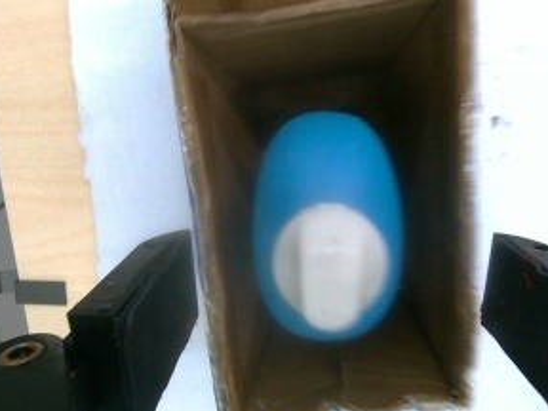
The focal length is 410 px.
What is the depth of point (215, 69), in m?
0.184
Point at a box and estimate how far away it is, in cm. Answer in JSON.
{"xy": [263, 67], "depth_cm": 21.3}
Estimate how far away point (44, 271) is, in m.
0.358
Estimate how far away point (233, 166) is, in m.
0.196
